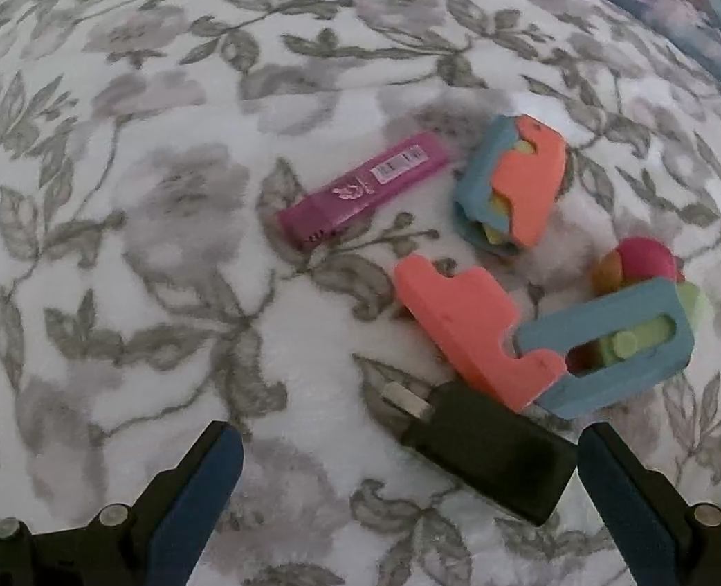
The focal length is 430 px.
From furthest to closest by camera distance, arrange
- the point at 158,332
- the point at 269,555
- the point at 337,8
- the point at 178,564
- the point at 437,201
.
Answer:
1. the point at 337,8
2. the point at 437,201
3. the point at 158,332
4. the point at 269,555
5. the point at 178,564

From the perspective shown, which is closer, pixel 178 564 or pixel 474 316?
pixel 178 564

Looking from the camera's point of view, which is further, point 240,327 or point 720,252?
point 720,252

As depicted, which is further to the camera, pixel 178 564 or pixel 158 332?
pixel 158 332

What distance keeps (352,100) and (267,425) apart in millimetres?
147

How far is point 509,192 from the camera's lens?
168 mm

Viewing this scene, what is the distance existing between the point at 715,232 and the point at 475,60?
0.622ft

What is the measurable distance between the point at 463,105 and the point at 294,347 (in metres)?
0.142

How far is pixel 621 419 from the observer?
0.533 ft

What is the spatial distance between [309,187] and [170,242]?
0.210ft

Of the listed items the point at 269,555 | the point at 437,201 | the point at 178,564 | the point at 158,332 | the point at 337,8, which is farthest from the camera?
the point at 337,8

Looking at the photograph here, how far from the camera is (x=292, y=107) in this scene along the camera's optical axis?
0.182 m

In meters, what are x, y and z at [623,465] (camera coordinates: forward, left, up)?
(0.079, -0.060, -0.040)

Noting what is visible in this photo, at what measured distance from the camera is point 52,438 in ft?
0.448

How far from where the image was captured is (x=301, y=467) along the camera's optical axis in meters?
0.147

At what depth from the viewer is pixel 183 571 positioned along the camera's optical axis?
7.1 centimetres

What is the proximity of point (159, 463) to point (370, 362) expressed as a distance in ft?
0.303

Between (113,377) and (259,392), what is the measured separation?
0.062 m

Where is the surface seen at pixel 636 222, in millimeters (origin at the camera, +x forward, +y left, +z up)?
(195, -149, 40)

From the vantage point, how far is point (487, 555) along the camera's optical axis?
0.141 m

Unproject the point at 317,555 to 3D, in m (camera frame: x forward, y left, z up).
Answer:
(0.137, 0.019, -0.097)

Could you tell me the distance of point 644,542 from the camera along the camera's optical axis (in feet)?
0.206

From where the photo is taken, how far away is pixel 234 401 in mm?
151
